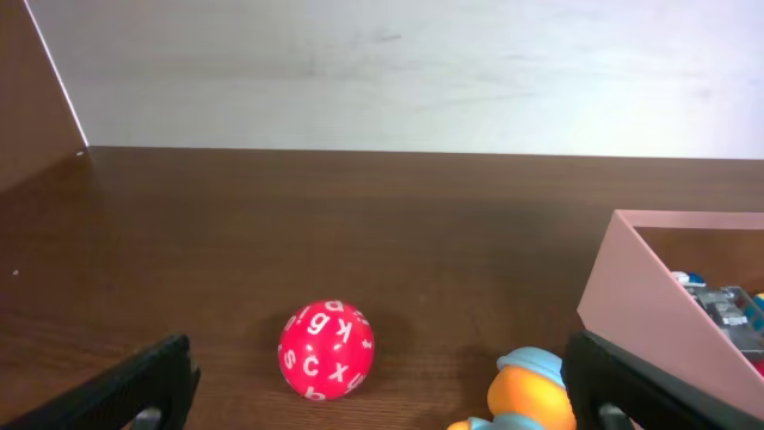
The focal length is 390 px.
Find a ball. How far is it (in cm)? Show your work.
Location: (327, 336)
Opposite edges: (326, 301), (326, 399)
Apparent span = 399 - 301 = 98 px
True span ≈ 6.0 cm
Distance from the camera = focal length × true span / apparent span = 390 × 6.0 / 98 = 23.9 cm
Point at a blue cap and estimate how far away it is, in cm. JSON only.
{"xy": [529, 357], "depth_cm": 23.6}
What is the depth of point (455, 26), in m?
0.530
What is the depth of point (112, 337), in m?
0.311
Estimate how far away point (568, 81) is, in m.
0.554
